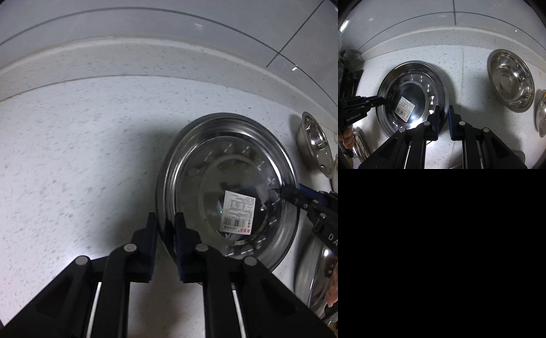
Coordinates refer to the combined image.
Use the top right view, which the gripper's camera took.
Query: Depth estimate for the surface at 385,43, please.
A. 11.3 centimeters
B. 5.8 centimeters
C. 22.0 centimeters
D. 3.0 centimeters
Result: C
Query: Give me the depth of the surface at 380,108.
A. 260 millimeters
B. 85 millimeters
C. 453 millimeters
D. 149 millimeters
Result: D
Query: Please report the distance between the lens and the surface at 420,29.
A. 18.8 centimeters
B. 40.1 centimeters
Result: A
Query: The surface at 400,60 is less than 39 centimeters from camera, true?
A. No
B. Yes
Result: B
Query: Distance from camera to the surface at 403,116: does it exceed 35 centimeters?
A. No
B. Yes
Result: A
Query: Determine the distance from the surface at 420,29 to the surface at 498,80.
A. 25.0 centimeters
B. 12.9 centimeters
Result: A
